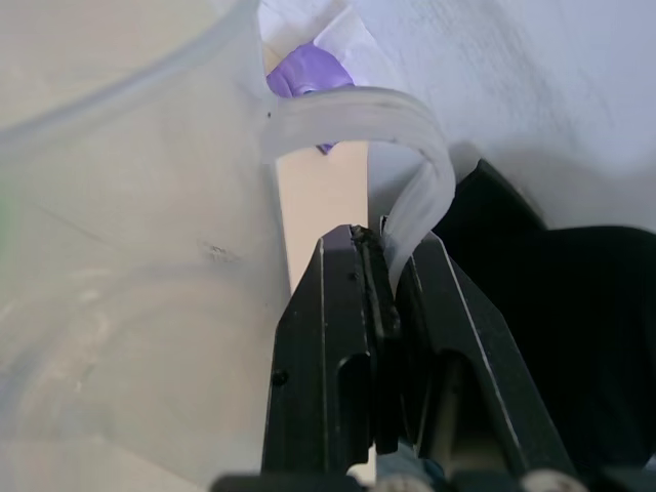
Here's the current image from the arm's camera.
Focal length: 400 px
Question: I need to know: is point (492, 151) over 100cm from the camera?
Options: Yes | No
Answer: No

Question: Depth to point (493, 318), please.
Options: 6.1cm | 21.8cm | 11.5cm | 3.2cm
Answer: 6.1cm

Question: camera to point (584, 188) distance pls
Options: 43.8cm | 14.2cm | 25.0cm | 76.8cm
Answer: 76.8cm

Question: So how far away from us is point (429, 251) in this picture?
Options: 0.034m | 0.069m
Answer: 0.069m

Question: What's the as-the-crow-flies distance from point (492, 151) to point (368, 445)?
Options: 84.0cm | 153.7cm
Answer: 84.0cm

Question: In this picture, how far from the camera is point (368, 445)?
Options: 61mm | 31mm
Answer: 61mm

